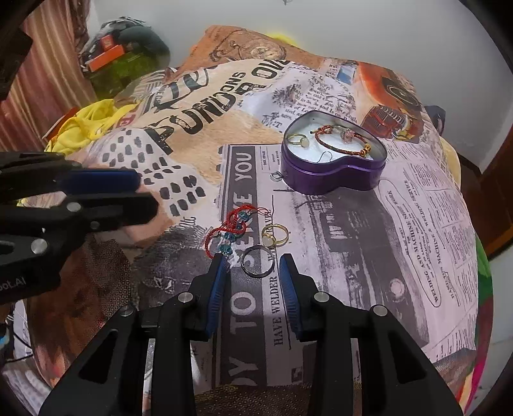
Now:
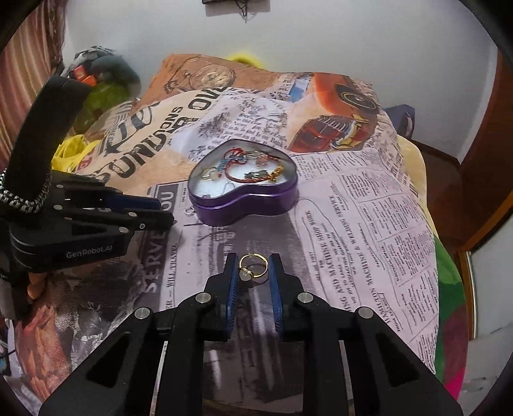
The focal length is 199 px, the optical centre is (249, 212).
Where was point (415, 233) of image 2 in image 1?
[463, 226]
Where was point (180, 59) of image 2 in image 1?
[224, 31]
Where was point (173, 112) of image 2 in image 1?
[234, 77]
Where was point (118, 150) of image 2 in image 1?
[173, 107]
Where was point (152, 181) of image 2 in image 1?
[222, 141]
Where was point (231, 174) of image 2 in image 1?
[327, 143]
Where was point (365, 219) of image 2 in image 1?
[432, 206]
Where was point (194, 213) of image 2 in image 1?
[282, 178]
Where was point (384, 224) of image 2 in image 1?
[444, 213]
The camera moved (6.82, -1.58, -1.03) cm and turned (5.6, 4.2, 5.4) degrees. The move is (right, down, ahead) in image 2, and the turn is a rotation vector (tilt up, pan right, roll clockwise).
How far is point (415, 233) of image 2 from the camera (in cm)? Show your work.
Same point in image 1: (463, 226)
Lens distortion: too large to triangulate
Depth by eye ≈ 15.1 cm
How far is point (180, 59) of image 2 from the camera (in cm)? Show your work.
Same point in image 1: (224, 31)
Lens distortion: too large to triangulate
Depth by eye ≈ 48.0 cm
